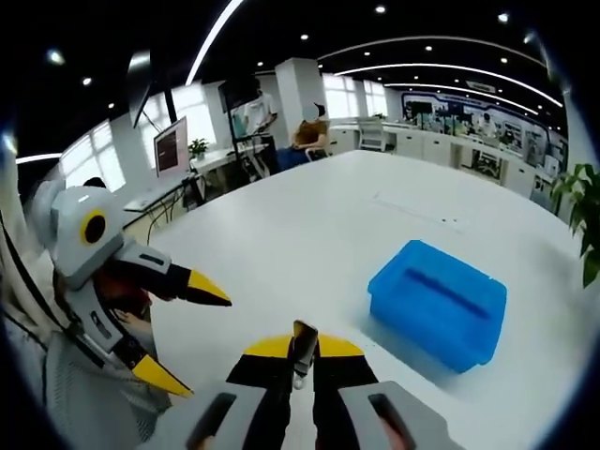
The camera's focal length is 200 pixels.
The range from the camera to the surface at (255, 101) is 87.2 in.
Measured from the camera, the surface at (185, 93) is 110.4 in away.
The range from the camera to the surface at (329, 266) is 12.4 in.
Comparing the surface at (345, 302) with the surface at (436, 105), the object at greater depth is the surface at (436, 105).
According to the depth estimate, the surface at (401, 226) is 14.9 in from the camera.
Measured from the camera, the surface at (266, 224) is 18.2 in away.
